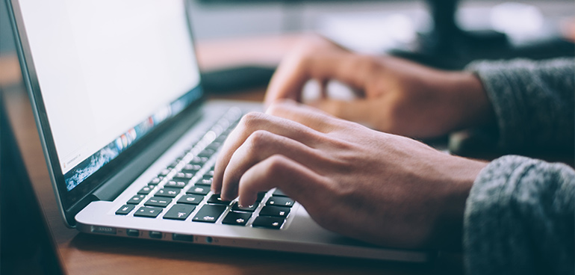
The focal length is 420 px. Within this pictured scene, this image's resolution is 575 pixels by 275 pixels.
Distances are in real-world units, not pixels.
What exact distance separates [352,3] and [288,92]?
0.59 metres

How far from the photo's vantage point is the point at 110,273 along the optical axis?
326mm

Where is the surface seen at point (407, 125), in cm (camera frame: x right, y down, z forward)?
(16, -2, 57)

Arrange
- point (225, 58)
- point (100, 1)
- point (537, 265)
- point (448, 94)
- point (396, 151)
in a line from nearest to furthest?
point (537, 265)
point (396, 151)
point (100, 1)
point (448, 94)
point (225, 58)

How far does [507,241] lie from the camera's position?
0.98ft

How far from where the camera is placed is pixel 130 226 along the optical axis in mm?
352

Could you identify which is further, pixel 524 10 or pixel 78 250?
pixel 524 10

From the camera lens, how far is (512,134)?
54cm

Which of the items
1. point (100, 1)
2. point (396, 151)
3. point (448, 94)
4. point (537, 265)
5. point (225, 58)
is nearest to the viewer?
point (537, 265)

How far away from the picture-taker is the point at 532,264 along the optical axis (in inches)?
11.8

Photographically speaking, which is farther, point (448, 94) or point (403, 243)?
point (448, 94)

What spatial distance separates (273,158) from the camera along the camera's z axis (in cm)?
33

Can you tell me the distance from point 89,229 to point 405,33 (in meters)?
0.92

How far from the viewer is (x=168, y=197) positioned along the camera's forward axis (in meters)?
0.40

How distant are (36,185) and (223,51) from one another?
0.75 m

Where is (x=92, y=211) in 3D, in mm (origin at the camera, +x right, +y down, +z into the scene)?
(-174, 66, 377)

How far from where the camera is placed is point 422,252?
318 millimetres

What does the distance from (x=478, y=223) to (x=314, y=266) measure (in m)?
0.12

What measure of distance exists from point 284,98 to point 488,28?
2.18 ft

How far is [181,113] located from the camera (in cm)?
63

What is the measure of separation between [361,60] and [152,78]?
29 cm

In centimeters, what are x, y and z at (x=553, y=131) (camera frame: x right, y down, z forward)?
(34, -1, 54)

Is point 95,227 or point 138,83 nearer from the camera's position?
point 95,227
